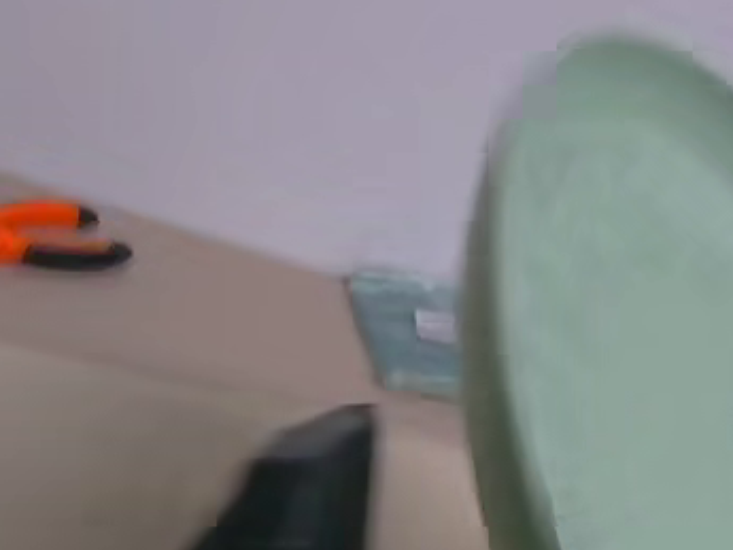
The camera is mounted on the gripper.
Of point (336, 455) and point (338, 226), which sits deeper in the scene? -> That would be point (338, 226).
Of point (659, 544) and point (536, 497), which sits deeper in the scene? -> That would be point (659, 544).
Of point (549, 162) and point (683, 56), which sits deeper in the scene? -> That would be point (683, 56).
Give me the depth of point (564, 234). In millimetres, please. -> Somewhere near 176 millimeters.
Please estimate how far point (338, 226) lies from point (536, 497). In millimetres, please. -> Just about 509 millimeters.
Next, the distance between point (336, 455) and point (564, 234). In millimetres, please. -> That's roughly 104 millimeters.
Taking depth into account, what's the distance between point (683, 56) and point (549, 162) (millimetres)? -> The distance is about 65 millimeters.
